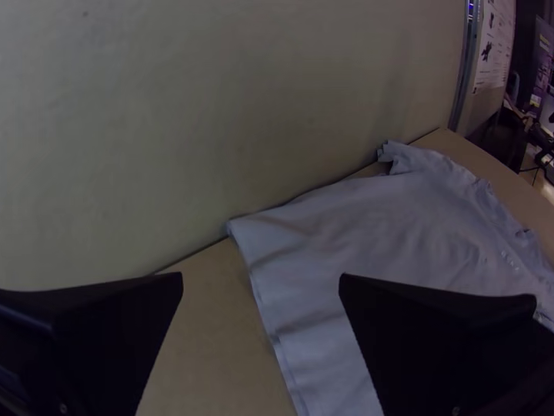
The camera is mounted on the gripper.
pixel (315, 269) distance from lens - 40.1 centimeters.
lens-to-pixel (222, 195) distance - 42.3 centimeters.
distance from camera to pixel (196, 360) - 29.7 centimeters.
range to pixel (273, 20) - 29.8 centimeters.
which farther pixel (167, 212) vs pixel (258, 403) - Pixel (167, 212).
